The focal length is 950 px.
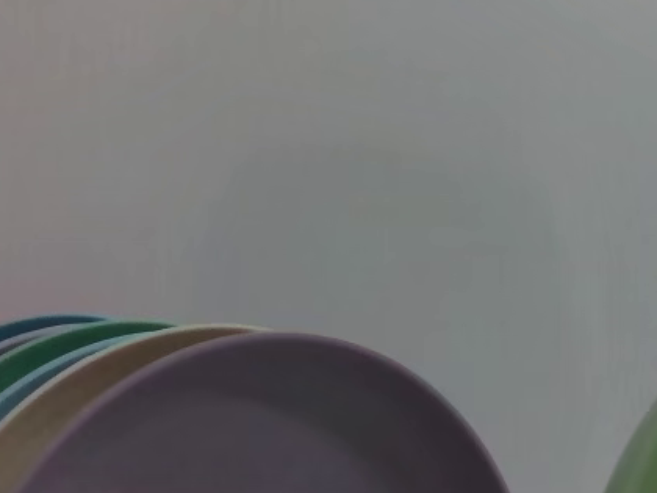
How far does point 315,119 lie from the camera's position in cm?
48.5

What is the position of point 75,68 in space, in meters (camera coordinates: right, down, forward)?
(-0.116, -0.082, 0.442)

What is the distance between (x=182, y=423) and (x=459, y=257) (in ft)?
0.854

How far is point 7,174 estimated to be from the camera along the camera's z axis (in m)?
0.428

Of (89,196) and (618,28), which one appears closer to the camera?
(89,196)

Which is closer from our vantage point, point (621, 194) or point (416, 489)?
point (416, 489)

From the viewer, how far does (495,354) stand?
0.515 m

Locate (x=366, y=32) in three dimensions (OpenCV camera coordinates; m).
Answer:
(0.020, -0.112, 0.498)

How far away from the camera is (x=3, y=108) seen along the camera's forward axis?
42.9 centimetres

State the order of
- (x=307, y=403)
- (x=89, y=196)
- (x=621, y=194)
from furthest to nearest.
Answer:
(x=621, y=194), (x=89, y=196), (x=307, y=403)

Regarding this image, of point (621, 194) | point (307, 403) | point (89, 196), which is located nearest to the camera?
point (307, 403)

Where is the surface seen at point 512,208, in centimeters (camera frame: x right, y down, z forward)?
(10.1, -2.1, 52.4)

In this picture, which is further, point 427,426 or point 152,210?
point 152,210

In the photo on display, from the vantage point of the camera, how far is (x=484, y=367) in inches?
20.14

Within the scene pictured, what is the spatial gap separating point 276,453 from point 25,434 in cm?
7.6

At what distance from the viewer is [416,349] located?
0.498 metres

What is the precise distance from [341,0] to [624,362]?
0.843 ft

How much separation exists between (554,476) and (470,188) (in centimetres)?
16.4

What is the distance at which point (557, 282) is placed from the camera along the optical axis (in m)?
0.532

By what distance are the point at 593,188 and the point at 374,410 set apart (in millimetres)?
287

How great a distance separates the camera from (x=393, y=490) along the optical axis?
0.321m

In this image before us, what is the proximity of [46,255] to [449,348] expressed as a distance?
0.211 m

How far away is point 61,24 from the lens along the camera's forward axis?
1.446 ft
